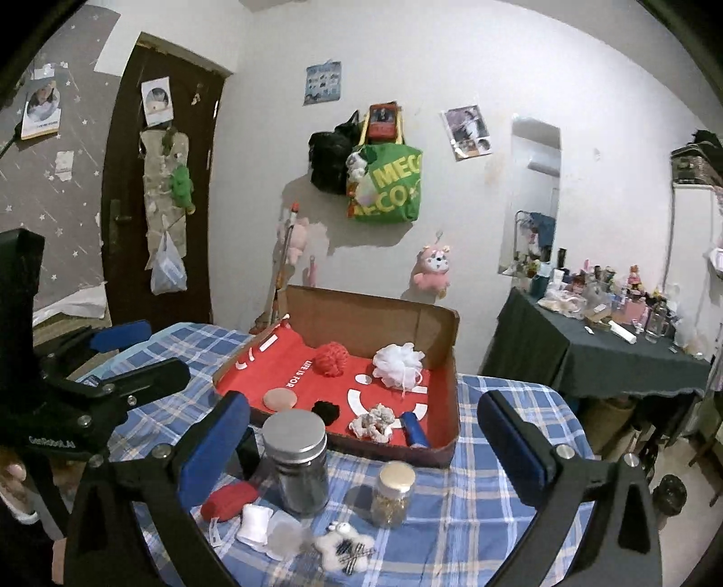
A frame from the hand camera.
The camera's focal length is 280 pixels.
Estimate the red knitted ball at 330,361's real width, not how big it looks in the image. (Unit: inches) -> approx. 2.4 in
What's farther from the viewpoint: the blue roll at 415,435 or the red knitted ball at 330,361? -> the red knitted ball
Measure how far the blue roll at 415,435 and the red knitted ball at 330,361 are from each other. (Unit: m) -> approx. 0.202 m
